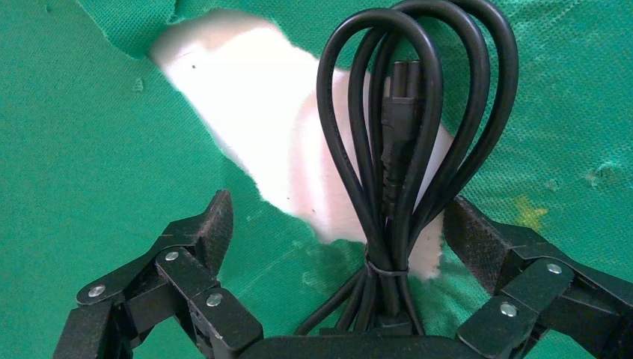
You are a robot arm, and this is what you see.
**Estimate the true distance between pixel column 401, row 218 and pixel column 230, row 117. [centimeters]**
11

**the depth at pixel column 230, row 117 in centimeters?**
18

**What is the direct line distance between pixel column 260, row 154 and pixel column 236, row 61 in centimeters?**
5

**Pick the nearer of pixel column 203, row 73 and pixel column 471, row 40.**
pixel column 471, row 40

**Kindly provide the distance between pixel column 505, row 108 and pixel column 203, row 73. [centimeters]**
15

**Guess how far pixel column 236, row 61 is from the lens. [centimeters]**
17

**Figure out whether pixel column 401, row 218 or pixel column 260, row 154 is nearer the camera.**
pixel column 401, row 218

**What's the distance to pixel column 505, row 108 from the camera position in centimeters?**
13

